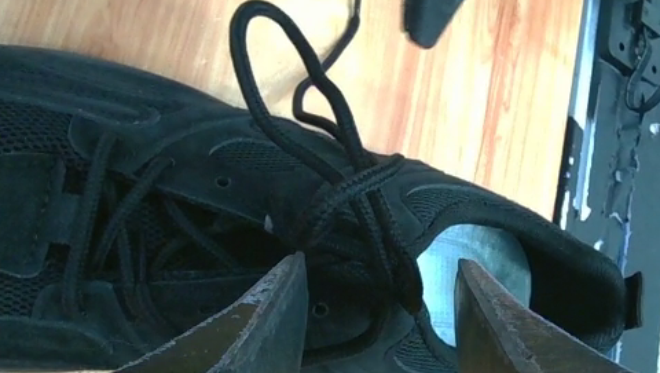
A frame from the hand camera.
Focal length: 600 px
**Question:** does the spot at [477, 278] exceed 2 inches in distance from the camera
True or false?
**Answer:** true

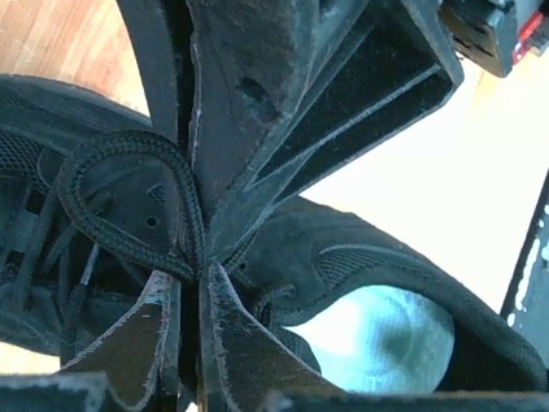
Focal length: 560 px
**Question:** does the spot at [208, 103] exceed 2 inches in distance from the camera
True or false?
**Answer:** true

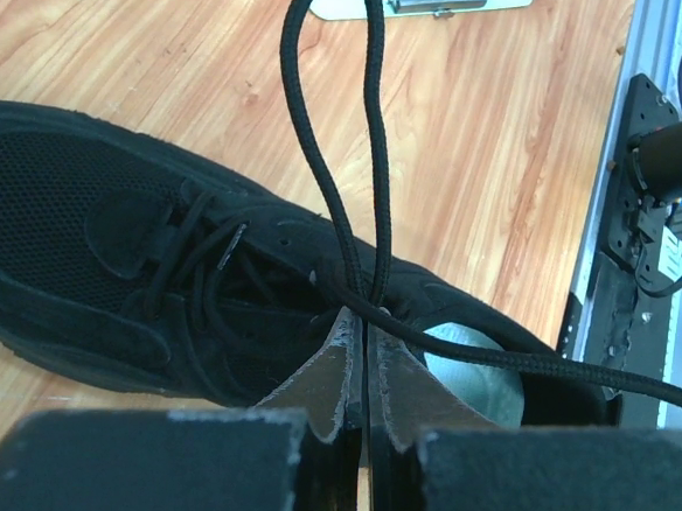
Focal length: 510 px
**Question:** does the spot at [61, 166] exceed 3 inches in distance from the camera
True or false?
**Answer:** true

